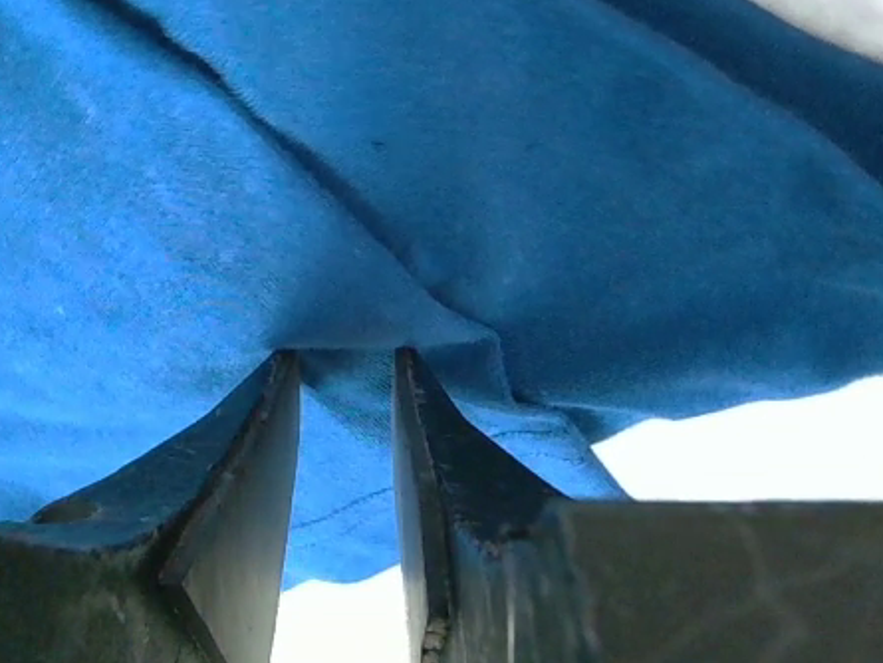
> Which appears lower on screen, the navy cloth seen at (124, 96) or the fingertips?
The fingertips.
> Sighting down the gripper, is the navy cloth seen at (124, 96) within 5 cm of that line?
No.
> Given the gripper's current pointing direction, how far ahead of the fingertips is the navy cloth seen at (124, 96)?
Around 1.2 cm.
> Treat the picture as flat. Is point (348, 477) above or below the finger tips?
Below.
